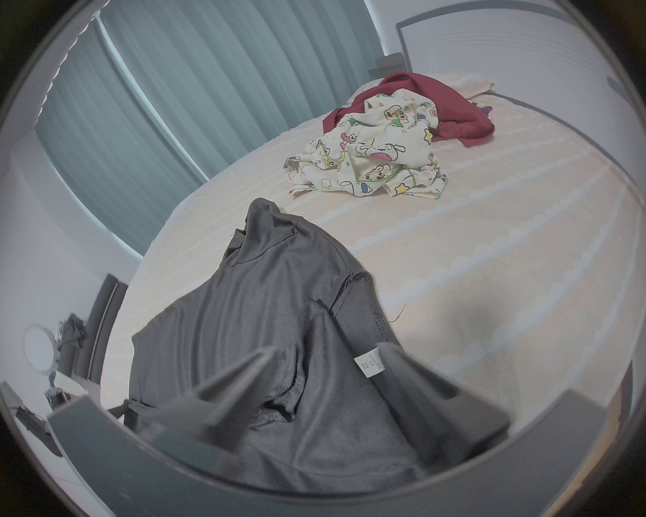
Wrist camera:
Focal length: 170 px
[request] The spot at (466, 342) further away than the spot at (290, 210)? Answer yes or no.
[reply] No.
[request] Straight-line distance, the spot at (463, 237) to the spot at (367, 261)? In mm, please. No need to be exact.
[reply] 114 millimetres.
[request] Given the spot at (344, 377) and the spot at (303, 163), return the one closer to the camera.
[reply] The spot at (344, 377).
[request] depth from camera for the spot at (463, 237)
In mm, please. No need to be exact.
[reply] 161 millimetres.
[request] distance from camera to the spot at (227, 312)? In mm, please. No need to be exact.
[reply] 225 millimetres.
